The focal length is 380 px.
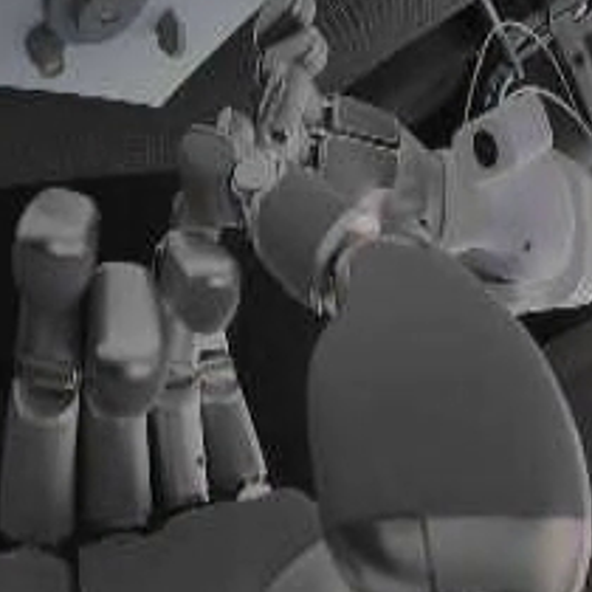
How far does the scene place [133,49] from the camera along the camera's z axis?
0.237 metres

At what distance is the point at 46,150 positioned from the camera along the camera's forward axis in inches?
10.87

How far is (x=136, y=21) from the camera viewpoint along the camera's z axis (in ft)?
0.696

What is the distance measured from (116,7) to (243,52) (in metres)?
0.198

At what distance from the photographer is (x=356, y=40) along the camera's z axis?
1.583 feet

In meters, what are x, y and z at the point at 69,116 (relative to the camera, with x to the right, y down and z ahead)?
(-0.181, -0.114, 0.257)

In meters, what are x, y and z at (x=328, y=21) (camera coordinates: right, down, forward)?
(0.039, -0.243, 0.378)

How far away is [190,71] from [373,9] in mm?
248

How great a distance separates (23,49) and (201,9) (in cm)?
12.9

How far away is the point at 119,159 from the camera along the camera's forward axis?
39.6 centimetres

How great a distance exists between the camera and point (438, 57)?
1317 mm

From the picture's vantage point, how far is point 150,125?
1.216 ft

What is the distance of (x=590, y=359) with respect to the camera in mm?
2363

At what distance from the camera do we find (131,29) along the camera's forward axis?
21.6 cm

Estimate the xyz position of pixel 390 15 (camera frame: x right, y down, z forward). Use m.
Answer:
(0.132, -0.301, 0.452)

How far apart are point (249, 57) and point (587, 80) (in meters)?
1.167
